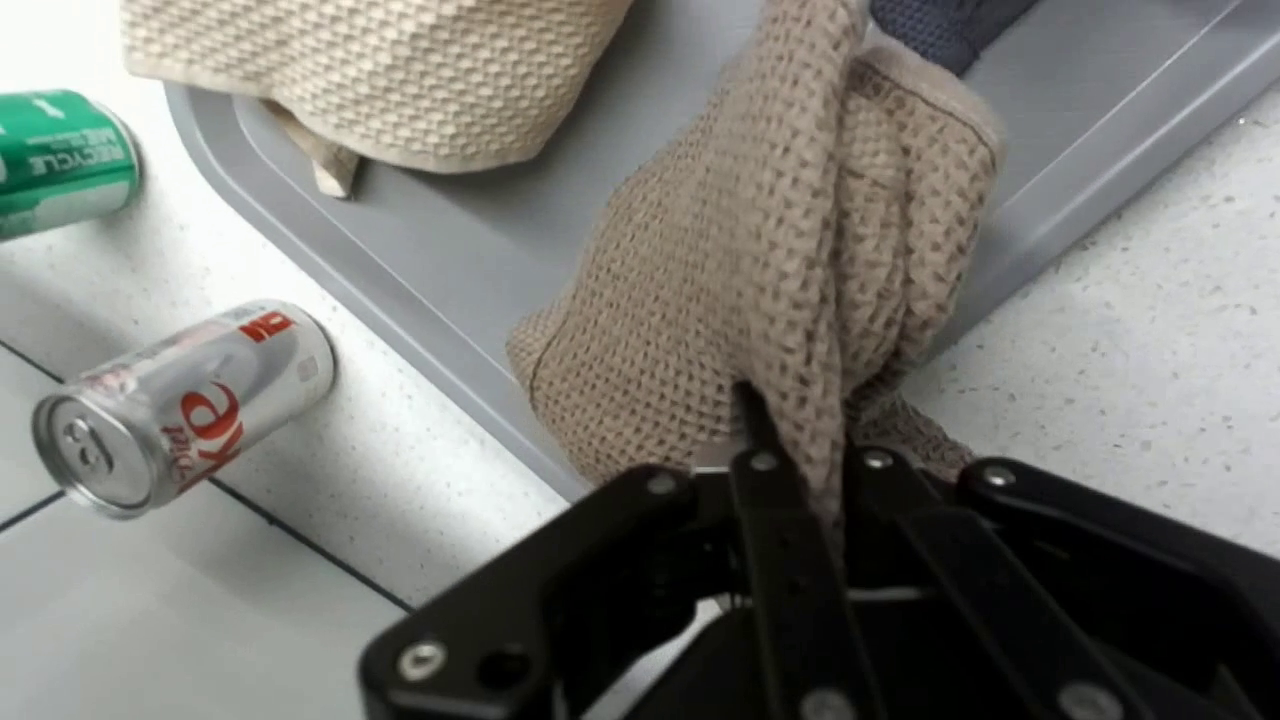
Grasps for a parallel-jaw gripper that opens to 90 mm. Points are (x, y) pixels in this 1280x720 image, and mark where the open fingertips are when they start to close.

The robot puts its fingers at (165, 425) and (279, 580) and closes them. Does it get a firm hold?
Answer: No

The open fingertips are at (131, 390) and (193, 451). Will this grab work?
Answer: No

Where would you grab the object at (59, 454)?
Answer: [[98, 336], [220, 500]]

